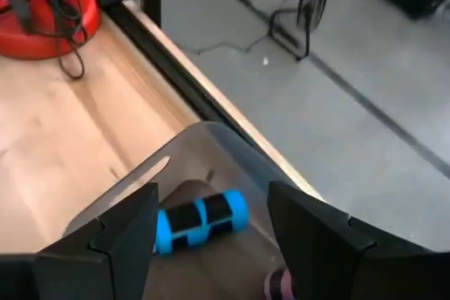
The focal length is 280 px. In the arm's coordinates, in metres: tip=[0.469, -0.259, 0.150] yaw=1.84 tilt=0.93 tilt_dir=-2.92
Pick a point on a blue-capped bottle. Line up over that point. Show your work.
Blue-capped bottle: at (200, 221)
Going straight down, the gripper lands at: (191, 262)
Gap right in the picture ≈ 0.003 m
Gap up in the picture ≈ 0.024 m
Picture right, in the arm's axes = (cos(yaw), sin(yaw)) = (cos(1.84), sin(1.84)) = (-0.266, 0.964)
Picture up, in the arm's axes = (-sin(yaw), cos(yaw)) = (-0.964, -0.266)
Move = gap right × picture right + gap up × picture up = 0.003 × (-0.266, 0.964) + 0.024 × (-0.964, -0.266) = (-0.024, -0.003) m
Target = tip + move = (0.469, -0.259) + (-0.024, -0.003) = (0.445, -0.262) m
Distance to move = √((-0.024)² + (-0.003)²) = 0.024 m
Already lined up (within 0.02 m)? 0.024 ≥ 0.02, so no
